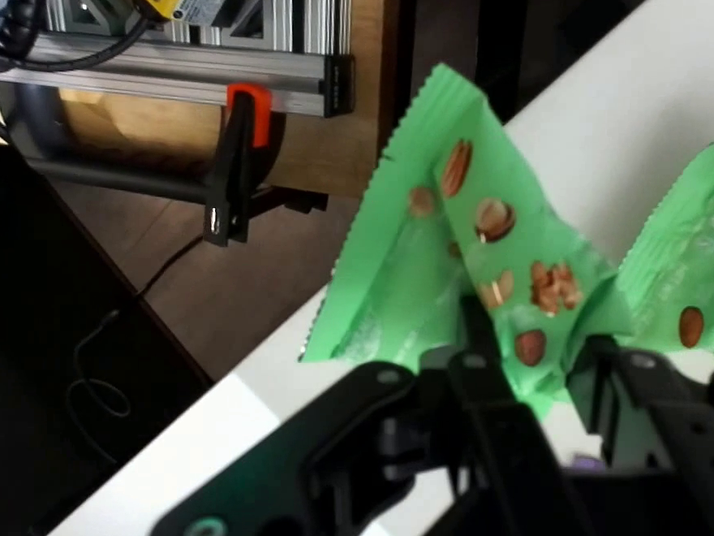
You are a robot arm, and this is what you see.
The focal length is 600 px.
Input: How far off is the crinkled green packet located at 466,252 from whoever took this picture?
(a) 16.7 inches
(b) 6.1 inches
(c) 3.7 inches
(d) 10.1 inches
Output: (b) 6.1 inches
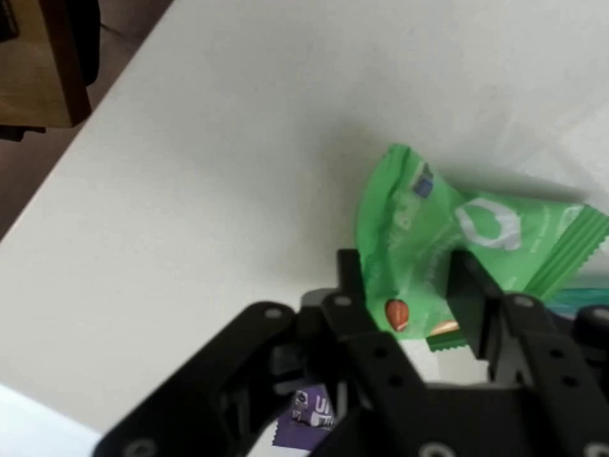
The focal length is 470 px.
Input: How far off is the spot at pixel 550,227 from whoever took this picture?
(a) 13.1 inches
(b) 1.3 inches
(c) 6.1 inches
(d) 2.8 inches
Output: (c) 6.1 inches
